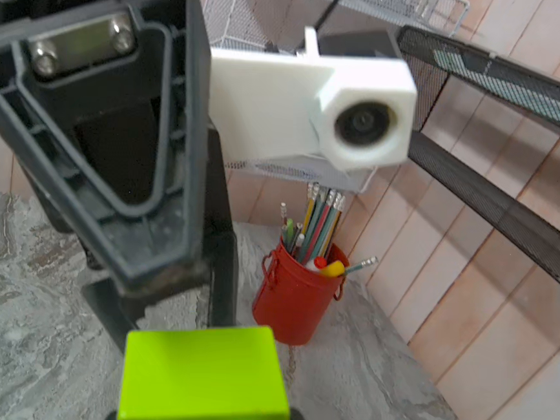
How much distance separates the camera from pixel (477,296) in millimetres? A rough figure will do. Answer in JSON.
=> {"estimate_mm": 652}
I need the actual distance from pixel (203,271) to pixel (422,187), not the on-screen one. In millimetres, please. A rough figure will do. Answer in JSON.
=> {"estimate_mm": 697}
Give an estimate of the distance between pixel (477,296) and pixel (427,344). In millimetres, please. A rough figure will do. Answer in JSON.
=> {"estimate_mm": 108}
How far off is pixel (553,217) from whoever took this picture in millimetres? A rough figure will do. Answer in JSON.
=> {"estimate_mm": 575}
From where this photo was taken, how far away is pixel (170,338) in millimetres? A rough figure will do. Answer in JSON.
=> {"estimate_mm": 92}
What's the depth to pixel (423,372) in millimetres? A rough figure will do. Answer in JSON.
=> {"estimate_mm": 666}
